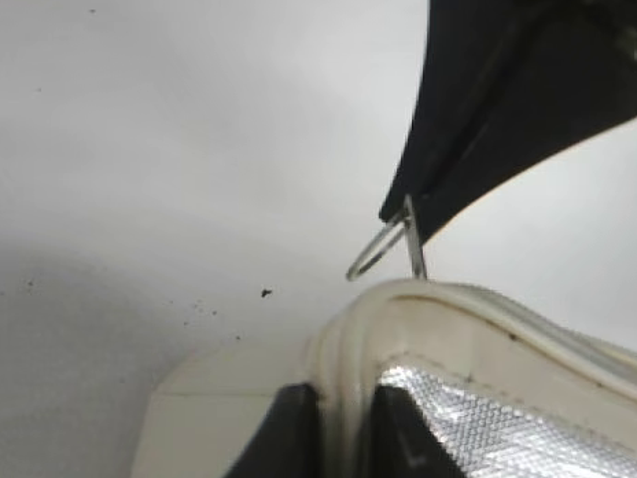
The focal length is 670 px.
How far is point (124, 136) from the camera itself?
0.260 m

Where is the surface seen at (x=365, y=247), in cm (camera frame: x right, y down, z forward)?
(2.0, 0.4, 28.2)

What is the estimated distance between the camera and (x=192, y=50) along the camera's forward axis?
0.907 ft

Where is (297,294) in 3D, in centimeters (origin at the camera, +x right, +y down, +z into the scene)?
(-0.8, 2.2, 26.7)

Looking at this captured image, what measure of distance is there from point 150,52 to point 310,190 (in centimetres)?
8.3

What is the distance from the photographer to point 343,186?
285mm

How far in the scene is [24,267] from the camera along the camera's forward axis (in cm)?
23.8

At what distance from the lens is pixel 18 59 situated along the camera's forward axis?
0.254 meters

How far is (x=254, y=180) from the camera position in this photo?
0.894ft

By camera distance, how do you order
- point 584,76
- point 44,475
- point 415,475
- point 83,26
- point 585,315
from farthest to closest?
point 585,315 → point 83,26 → point 44,475 → point 584,76 → point 415,475

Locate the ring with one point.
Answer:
[385,242]

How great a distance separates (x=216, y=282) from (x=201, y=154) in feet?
0.168

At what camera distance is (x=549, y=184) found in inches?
12.55

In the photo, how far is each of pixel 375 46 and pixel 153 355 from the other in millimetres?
166

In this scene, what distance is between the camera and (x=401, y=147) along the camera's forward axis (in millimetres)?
298

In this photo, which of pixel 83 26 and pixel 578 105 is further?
pixel 83 26

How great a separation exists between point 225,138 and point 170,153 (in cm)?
2.3

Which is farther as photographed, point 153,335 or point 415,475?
point 153,335
